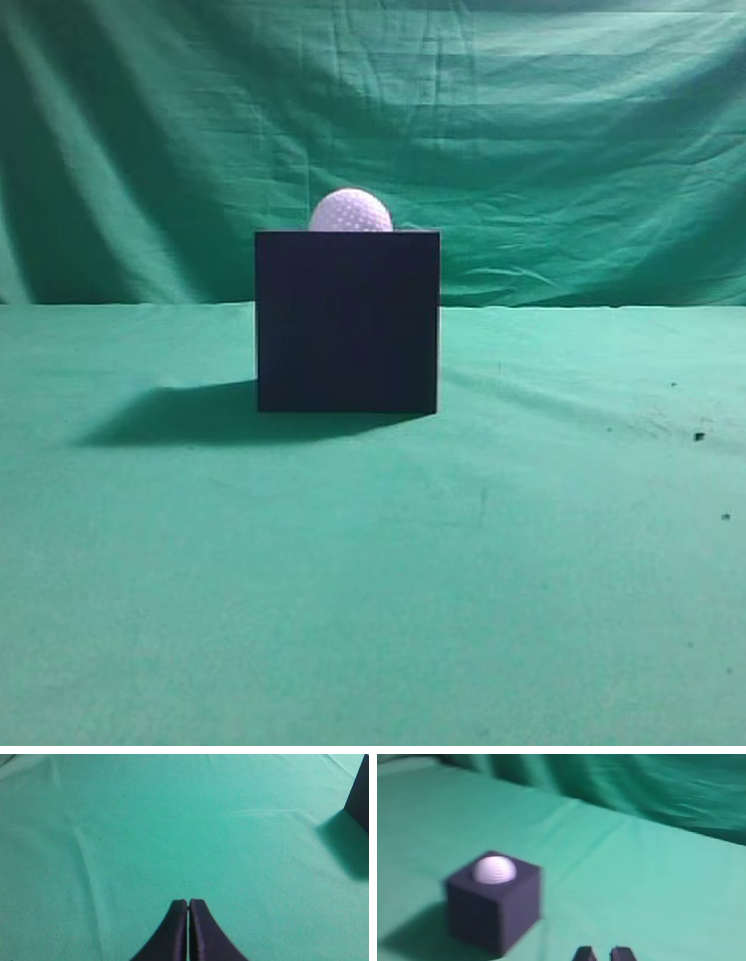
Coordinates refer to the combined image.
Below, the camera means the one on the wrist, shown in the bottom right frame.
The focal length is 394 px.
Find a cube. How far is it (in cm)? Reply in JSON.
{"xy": [495, 903], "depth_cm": 41.3}
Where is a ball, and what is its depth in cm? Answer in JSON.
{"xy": [493, 869], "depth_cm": 43.6}
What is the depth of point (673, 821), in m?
0.828
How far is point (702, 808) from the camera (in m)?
0.786
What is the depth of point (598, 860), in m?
0.654
